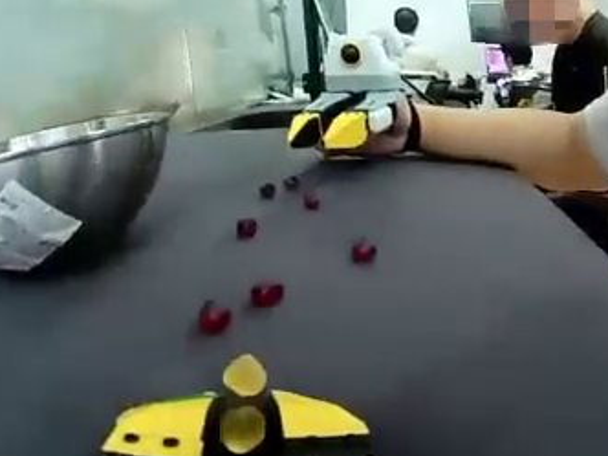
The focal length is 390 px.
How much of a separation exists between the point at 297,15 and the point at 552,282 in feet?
9.394

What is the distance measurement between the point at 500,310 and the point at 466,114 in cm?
35.0

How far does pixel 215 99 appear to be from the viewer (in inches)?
52.42

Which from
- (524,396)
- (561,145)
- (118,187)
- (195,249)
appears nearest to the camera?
(524,396)

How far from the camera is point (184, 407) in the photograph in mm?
91

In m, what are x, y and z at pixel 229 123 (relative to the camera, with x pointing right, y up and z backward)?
(-0.271, 0.395, -1.405)

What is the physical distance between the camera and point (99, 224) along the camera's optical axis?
0.203m

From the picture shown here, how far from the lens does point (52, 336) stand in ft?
0.510

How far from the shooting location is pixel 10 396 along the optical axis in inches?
4.45

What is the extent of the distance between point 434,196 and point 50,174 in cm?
30.8

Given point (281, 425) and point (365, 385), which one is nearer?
point (281, 425)

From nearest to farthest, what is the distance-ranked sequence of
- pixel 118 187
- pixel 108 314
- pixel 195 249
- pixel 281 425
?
pixel 281 425, pixel 108 314, pixel 118 187, pixel 195 249

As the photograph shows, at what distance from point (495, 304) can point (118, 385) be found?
179mm

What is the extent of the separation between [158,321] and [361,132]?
244 mm

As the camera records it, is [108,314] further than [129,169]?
No

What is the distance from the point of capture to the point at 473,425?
0.364 feet

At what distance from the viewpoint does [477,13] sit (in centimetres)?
264.4

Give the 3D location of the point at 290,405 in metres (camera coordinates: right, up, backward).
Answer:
(-0.002, -0.049, -0.100)

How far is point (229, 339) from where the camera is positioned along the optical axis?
0.532 ft

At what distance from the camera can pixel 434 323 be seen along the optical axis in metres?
0.169

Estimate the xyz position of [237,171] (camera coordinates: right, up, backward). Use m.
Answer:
(-0.083, 0.071, -0.477)

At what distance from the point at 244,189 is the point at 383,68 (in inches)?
7.80

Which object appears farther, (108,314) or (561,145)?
(561,145)
